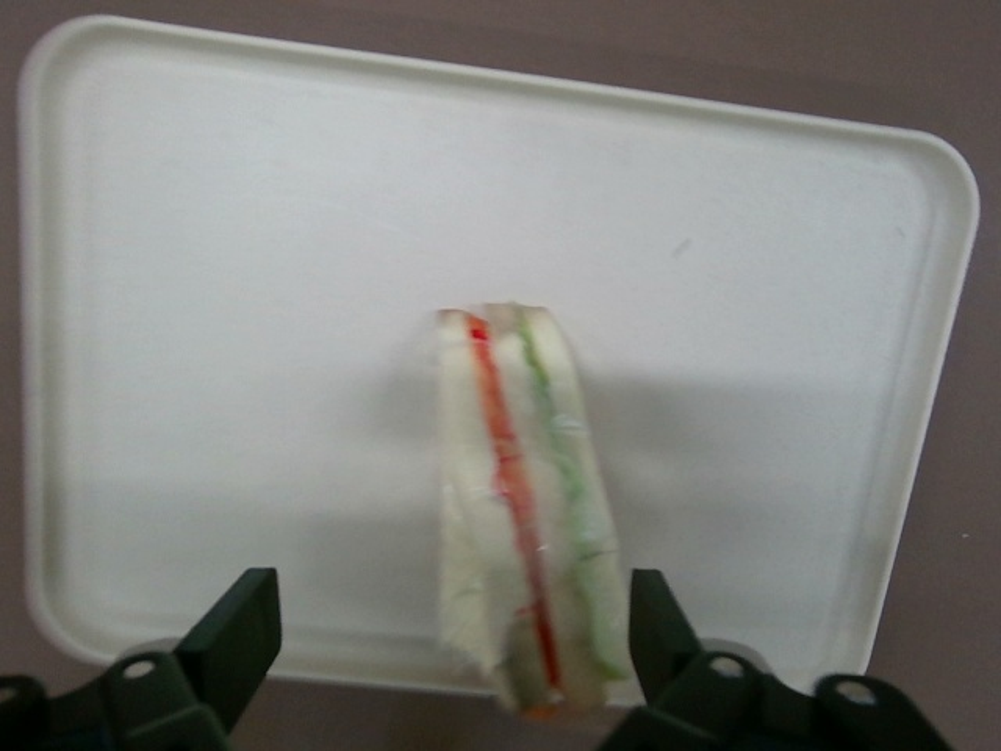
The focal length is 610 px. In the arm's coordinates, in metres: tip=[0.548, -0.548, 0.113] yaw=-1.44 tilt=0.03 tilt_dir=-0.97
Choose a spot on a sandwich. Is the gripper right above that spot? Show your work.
Sandwich: pixel (524, 517)
Where the gripper would land: (464, 517)
Error right in the picture ~ 0.020 m
Error up in the picture ~ 0.000 m
Picture right, in the arm's axes = (cos(yaw), sin(yaw)) = (cos(-1.44), sin(-1.44)) = (0.130, -0.991)
Picture up, in the arm's axes = (-sin(yaw), cos(yaw)) = (0.991, 0.130)
Move = error right * picture right + error up * picture up = 0.020 * (0.130, -0.991) + 0.000 * (0.991, 0.130) = (0.003, -0.020) m
Goal = tip + move = (0.548, -0.548) + (0.003, -0.020) = (0.551, -0.568) m
Length of the move = sqrt(0.003**2 + (-0.020)**2) = 0.02022 m
Lined up (within 0.02 m)? 0.02022 >= 0.02, so no
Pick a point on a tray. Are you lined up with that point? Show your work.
Tray: pixel (204, 282)
Where the gripper would land: (464, 517)
Error right in the picture ~ -0.106 m
Error up in the picture ~ 0.082 m
Picture right, in the arm's axes = (cos(yaw), sin(yaw)) = (cos(-1.44), sin(-1.44)) = (0.130, -0.991)
Picture up, in the arm's axes = (-sin(yaw), cos(yaw)) = (0.991, 0.130)
Move = error right * picture right + error up * picture up = -0.106 * (0.130, -0.991) + 0.082 * (0.991, 0.130) = (0.067, 0.116) m
Goal = tip + move = (0.548, -0.548) + (0.067, 0.116) = (0.615, -0.432) m
Length of the move = sqrt(0.067**2 + 0.116**2) = 0.134 m
Lined up (within 0.02 m)? 0.134 >= 0.02, so no
